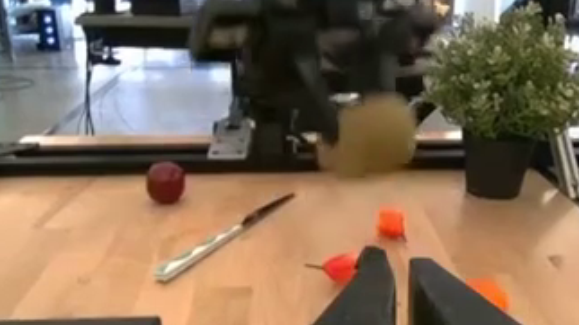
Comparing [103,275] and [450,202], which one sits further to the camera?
[450,202]

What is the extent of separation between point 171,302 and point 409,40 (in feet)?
0.93

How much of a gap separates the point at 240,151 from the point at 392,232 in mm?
281

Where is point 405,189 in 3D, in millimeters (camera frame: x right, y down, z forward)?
(144, 33, 707)

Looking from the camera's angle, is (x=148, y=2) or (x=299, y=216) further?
(x=148, y=2)

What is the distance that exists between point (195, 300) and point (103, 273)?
0.10 meters

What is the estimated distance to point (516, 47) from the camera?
0.59 metres

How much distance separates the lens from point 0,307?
48.6 cm

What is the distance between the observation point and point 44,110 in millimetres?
4395

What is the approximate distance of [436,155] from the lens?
2.576ft

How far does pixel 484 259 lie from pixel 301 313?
19.4 cm

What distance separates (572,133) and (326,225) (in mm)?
450

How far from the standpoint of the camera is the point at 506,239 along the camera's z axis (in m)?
0.57

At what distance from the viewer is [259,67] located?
38.4 cm

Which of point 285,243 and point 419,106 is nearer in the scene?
point 285,243

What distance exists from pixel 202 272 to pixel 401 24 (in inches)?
11.11

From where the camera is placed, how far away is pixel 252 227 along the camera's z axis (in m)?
0.62

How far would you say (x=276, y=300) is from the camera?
484 mm

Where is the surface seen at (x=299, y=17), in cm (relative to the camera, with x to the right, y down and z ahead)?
(0.7, -9.1, 36.7)

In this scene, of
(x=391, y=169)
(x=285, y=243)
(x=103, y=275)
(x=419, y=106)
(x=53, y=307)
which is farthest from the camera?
(x=419, y=106)

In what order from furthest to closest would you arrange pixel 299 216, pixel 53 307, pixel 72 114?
1. pixel 72 114
2. pixel 299 216
3. pixel 53 307

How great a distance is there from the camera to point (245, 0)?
0.35 m

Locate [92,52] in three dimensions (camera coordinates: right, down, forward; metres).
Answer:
(-0.432, -0.242, 1.336)
